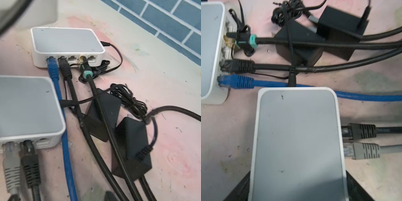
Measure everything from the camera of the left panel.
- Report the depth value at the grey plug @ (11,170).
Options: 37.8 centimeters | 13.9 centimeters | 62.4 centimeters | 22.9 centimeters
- 13.9 centimeters
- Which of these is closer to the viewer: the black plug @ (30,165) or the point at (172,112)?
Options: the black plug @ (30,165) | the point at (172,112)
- the black plug @ (30,165)
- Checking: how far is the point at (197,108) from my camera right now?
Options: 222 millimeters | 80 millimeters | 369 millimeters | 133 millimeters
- 369 millimeters
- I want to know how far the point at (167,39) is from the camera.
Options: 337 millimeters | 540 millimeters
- 540 millimeters
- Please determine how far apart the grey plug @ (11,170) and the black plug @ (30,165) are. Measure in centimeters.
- 1.5 centimeters.
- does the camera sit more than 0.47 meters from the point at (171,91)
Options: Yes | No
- No
